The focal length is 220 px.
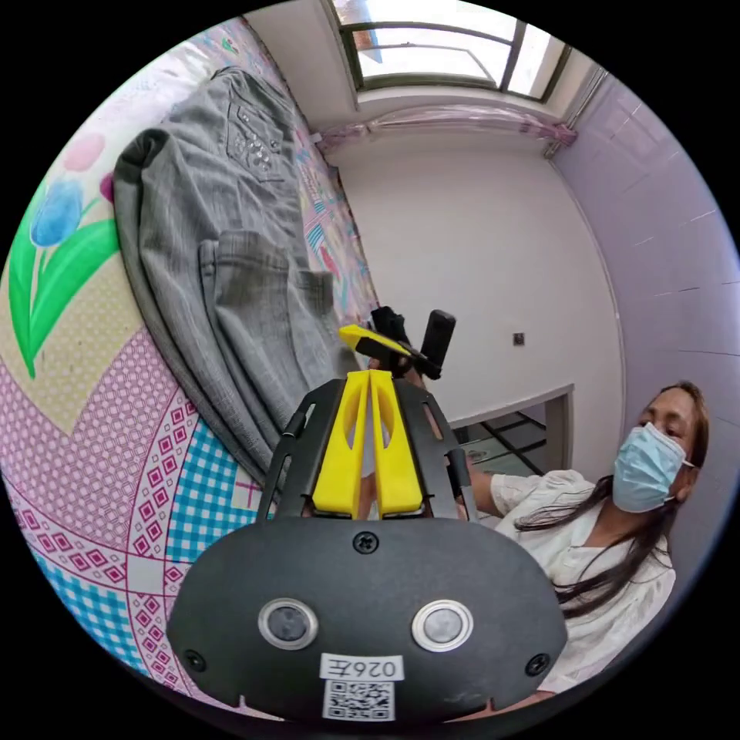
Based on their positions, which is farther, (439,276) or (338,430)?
(439,276)

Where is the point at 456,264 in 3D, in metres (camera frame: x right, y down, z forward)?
(0.560, -0.770, 1.316)

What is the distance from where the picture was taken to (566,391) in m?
1.39

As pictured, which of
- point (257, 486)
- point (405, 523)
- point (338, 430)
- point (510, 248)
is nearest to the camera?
point (405, 523)

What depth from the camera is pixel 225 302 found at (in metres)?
0.13

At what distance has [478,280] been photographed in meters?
1.32

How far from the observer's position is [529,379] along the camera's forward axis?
141.4 centimetres

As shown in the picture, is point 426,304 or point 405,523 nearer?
point 405,523

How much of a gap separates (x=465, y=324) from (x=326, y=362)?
4.383 ft

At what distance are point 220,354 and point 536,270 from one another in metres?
1.92

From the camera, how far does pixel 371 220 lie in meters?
1.32

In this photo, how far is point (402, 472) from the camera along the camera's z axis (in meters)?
0.07

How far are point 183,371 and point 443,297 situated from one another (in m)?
1.49

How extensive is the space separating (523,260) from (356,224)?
4.117ft

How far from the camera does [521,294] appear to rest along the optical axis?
1.30 meters

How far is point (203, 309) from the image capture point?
0.12 meters

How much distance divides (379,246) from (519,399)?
1531 mm

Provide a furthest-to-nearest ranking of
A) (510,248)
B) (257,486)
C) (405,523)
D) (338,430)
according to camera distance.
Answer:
(510,248) → (257,486) → (338,430) → (405,523)

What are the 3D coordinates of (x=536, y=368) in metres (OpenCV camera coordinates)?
(1.233, -0.059, 1.395)

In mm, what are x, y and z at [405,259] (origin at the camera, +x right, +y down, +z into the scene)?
(205, -800, 1356)

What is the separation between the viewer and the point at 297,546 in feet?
0.14

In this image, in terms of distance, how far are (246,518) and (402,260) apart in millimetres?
1553
